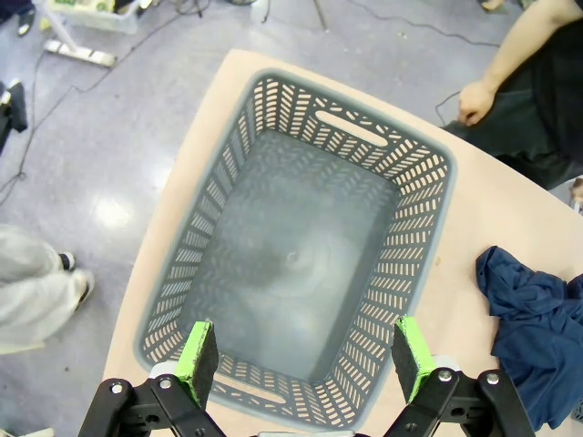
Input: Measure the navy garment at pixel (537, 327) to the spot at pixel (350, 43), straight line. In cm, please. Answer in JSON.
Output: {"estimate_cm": 145.2}
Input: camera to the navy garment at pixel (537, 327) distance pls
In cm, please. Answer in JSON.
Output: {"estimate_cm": 37.2}
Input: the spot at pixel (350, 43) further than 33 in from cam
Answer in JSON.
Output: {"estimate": true}
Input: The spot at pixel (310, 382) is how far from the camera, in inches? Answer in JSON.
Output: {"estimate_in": 15.0}
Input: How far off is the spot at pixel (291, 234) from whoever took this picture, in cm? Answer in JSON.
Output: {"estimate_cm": 40.2}
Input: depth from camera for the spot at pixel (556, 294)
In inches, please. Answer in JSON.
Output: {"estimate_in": 15.6}
